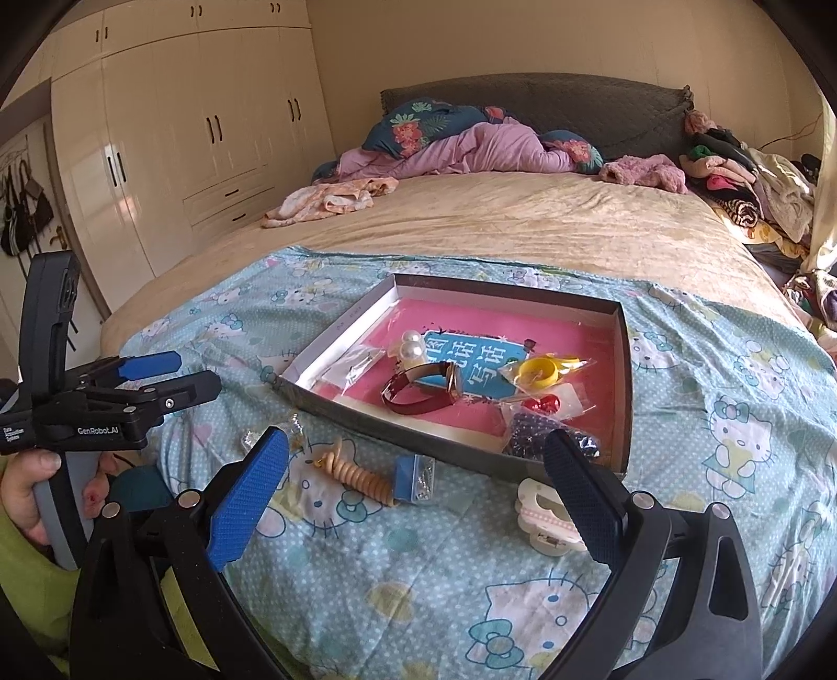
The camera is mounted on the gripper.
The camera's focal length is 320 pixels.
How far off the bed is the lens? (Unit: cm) 22.3 cm
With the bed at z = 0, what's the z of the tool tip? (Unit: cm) 11.6 cm
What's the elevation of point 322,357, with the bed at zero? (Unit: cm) 2.1 cm
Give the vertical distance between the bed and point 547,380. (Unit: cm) 3.3 cm
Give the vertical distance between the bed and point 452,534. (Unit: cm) 0.0 cm
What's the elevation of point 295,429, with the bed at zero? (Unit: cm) 1.7 cm
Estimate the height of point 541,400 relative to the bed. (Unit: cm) 2.5 cm
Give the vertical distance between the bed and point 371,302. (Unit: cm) 2.7 cm
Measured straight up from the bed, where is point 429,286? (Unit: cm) 2.5 cm
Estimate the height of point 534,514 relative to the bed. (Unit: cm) 1.8 cm
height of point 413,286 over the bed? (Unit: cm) 2.3 cm
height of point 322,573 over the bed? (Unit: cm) 0.0 cm
